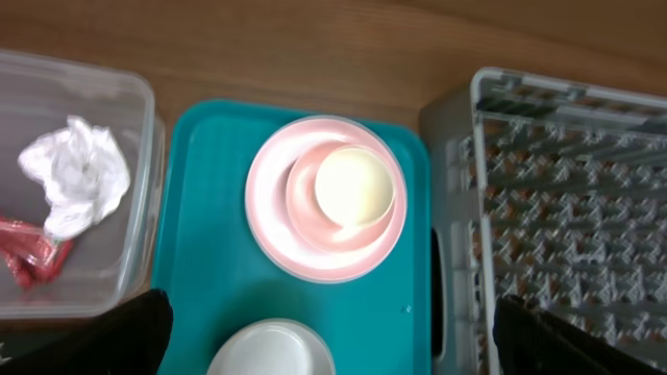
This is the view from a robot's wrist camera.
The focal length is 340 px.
- If the arm reached for the image centre instead of the red snack wrapper, which way would it need to shift to reach the red snack wrapper, right or left?
- Left
- Which side, left or right, should the arm veer to deliberately nudge the white napkin @ (73, 160)?
- Left
- Compared with panning right, does panning the camera left carry less or more chance of the white napkin @ (73, 160) blocking the middle of the view?
- More
